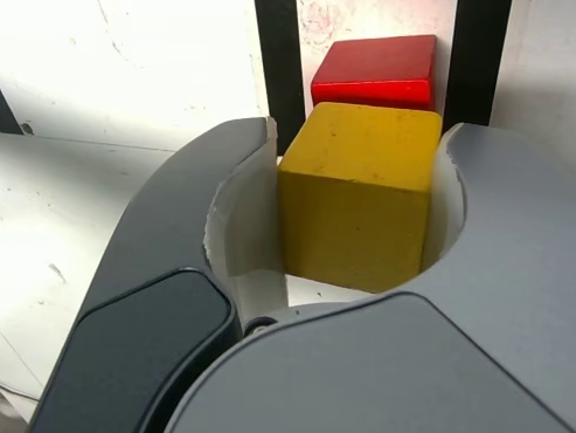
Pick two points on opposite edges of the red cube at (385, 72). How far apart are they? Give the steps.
Real size: about 4.1 cm
Edges: (316, 72), (434, 72)
Size in pixels = 434 - 316 = 118 px
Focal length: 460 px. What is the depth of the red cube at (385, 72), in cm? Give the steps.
Distance from the camera = focal length * real size / size in pixels = 460 * 4.1 / 118 = 16.0 cm
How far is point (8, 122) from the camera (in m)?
0.285
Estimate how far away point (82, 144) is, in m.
0.276
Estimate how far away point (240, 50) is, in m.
0.205
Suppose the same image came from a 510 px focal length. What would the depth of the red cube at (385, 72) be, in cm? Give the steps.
Distance from the camera = focal length * real size / size in pixels = 510 * 4.1 / 118 = 17.7 cm
